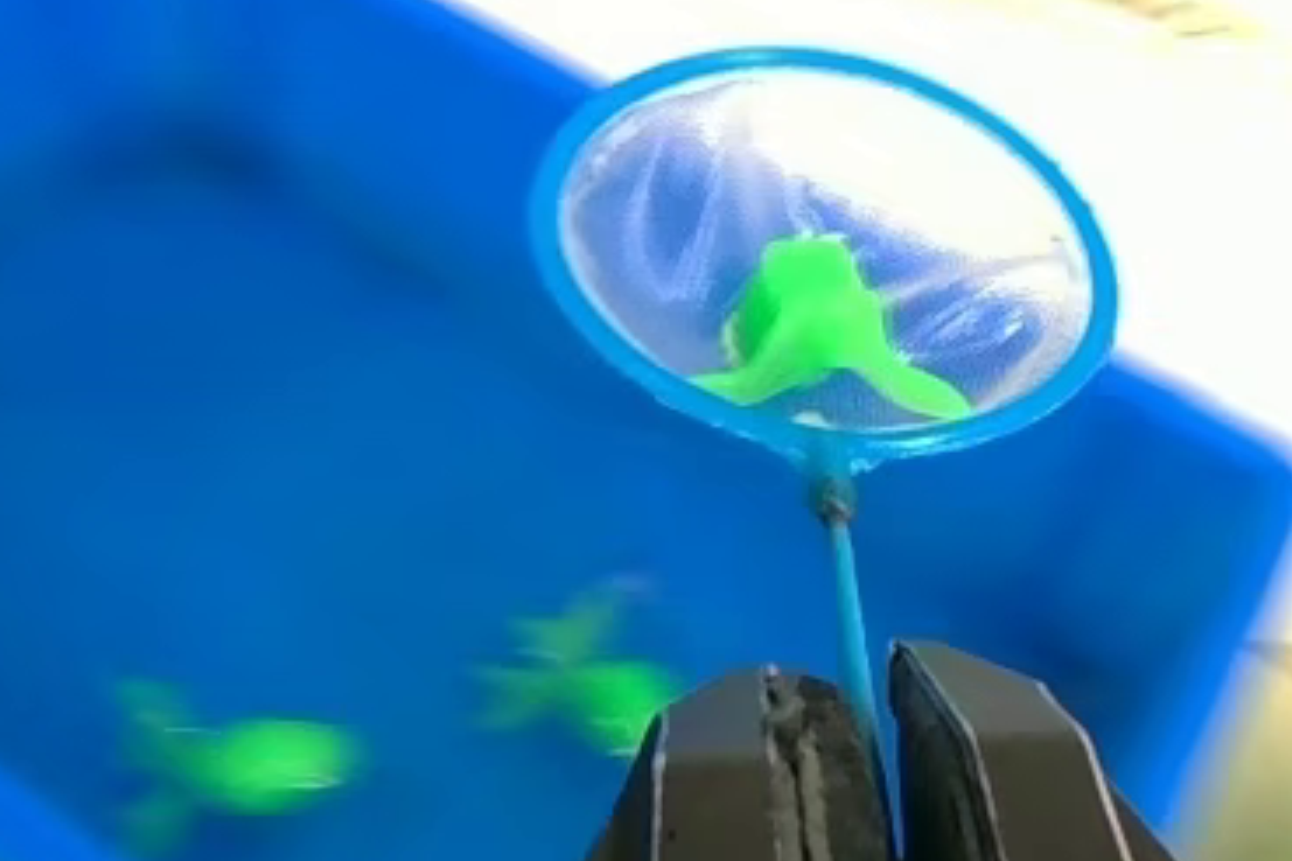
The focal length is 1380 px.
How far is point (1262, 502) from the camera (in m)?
0.243
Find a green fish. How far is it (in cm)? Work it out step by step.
Pixel: (264, 768)
Endpoints: (145, 769), (358, 759)
Apparent size = √((358 - 145)² + (769 - 759)²) = 213 px
True size ≈ 3.4 cm
Distance = focal length × true size / apparent size = 1380 × 3.4 / 213 = 22.0 cm
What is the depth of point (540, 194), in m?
0.174
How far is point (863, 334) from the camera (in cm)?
16.4
